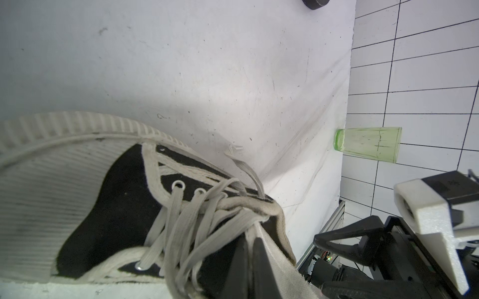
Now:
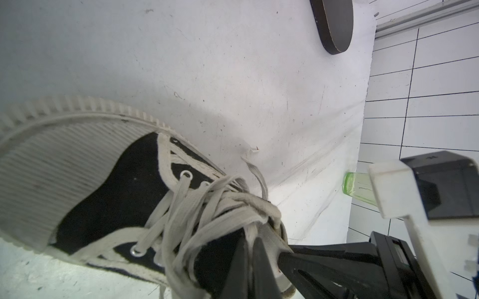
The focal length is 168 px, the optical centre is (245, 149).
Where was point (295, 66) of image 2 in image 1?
[276, 38]
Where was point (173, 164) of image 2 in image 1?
moved
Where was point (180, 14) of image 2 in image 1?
[139, 21]
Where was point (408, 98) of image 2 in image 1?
[394, 39]
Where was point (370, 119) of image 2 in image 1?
[357, 68]
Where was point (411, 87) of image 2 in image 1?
[397, 26]
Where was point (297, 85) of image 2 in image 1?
[281, 58]
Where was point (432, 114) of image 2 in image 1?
[418, 55]
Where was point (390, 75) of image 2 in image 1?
[376, 15]
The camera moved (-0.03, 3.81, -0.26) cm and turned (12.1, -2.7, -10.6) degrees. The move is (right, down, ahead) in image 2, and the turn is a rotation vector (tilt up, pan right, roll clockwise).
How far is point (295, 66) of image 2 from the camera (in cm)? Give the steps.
Same point in image 1: (276, 38)
Lens distortion: small, but non-square pixels can throw off triangulation
Estimated depth ≈ 26.1 cm
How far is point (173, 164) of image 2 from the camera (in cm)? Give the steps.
Same point in image 1: it moved, so can't triangulate
Estimated depth ≈ 11.7 cm
